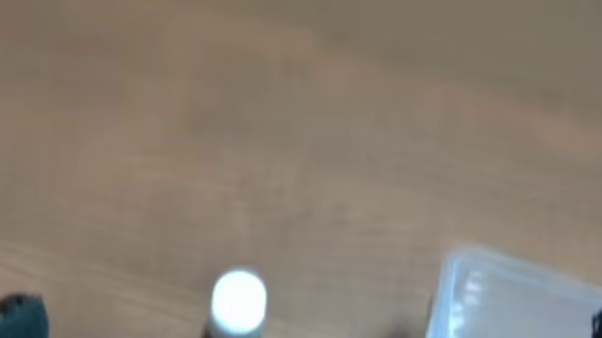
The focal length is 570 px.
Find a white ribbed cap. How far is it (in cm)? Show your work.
Location: (237, 316)
Edge pixels: (210, 306), (264, 312)
Size in pixels = √((264 − 210)² + (312 − 306)²) = 54 px
True size ≈ 2.9 cm
Depth = focal length × true size ÷ size in pixels = 570 × 2.9 ÷ 54 = 30.6 cm
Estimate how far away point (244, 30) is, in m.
0.663
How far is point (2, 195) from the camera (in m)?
0.443
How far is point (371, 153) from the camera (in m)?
0.564
